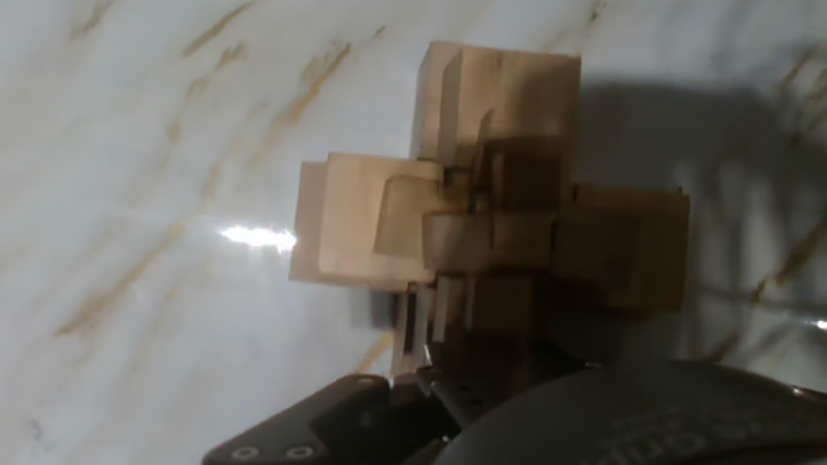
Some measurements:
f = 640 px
### Can the hand, opened 2.1 inches, get around the small tan block seen at [454, 234]? (Y/N)
Y.

